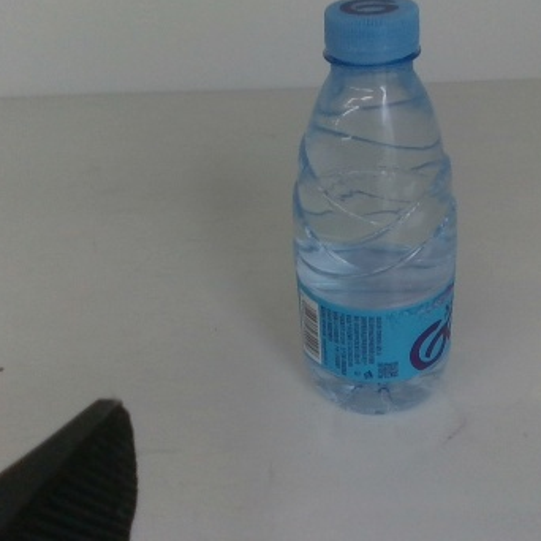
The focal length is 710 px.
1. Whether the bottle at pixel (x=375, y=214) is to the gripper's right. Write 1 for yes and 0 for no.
1
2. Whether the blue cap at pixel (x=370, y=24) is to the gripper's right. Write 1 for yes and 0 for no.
1
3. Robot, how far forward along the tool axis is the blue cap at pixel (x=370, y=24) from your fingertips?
I'd say 13.3cm.
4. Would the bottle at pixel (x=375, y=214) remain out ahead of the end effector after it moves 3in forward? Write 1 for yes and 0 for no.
1
